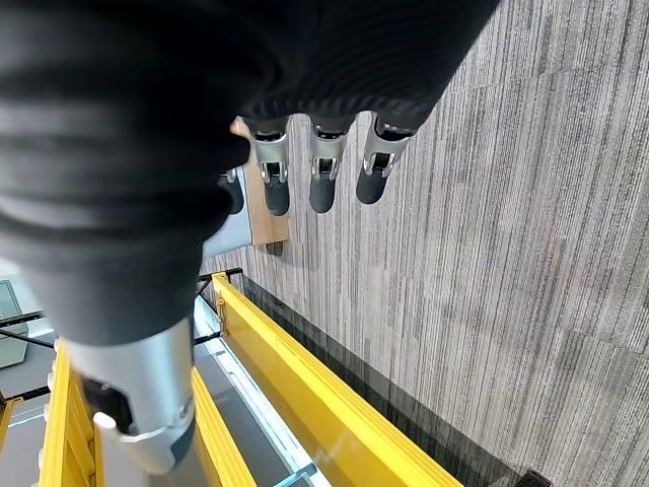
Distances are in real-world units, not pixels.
From the spot at pixel column 517, row 441 to the spot at pixel column 506, row 220 it is 16.9 in.
Checking the spot at pixel column 607, row 368 against the spot at pixel column 403, row 283, the farther from the camera turns out to be the spot at pixel column 403, row 283.
From where the picture was taken, the spot at pixel column 506, row 220 is about 21.3 in away.
The camera sees the spot at pixel column 423, row 160 at a depth of 25.2 in.
Measured from the camera, the closer of the spot at pixel column 365, row 45 and the spot at pixel column 339, row 121 is the spot at pixel column 365, row 45.
